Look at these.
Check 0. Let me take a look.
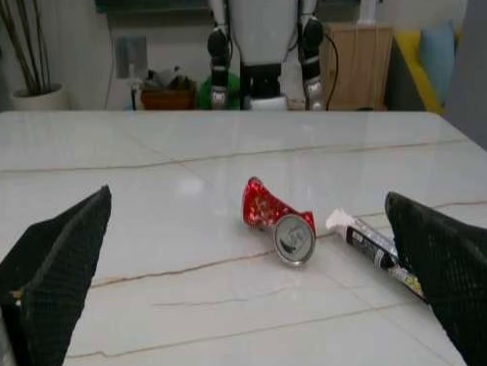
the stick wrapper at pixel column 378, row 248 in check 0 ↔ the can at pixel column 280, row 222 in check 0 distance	125mm.
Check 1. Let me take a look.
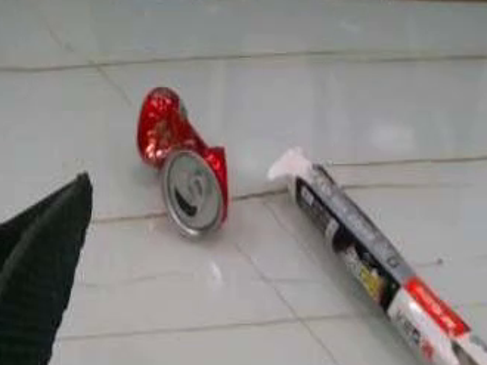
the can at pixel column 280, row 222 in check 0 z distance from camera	420mm.
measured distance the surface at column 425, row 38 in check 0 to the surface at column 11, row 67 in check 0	3198mm.
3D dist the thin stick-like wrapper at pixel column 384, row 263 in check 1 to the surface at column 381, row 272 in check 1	5mm.
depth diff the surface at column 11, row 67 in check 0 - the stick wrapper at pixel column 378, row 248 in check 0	2144mm.
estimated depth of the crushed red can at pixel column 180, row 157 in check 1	363mm.
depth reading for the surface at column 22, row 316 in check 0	65mm.
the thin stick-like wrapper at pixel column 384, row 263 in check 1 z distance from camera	307mm.
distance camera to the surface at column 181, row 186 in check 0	589mm.
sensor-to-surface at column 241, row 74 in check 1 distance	600mm.
